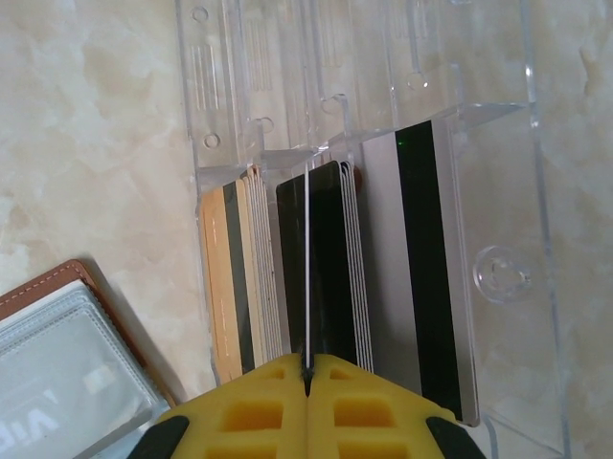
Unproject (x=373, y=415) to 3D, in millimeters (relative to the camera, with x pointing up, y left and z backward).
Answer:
(-34, -13, -71)

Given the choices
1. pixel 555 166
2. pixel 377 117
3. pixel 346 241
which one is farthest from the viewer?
pixel 555 166

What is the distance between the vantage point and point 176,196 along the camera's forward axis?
0.177m

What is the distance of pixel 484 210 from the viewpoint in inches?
8.24

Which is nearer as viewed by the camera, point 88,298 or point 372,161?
point 372,161

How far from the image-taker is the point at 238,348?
0.482 ft

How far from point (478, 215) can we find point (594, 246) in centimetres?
8.1

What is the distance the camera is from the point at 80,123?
170 mm

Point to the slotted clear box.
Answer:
(498, 277)

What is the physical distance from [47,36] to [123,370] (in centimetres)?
15.2

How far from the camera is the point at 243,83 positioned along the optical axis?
0.605 feet

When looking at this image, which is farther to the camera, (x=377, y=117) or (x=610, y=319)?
(x=610, y=319)

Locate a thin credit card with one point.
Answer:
(306, 277)

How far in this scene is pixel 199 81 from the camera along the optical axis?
180 mm

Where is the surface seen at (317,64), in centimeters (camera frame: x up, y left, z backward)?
(8.7, -0.6, -19.2)

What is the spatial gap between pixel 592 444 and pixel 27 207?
32.7 centimetres

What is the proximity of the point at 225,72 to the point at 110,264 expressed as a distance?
106mm

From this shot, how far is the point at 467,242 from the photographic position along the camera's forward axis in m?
0.207

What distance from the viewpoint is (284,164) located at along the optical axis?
0.604 feet
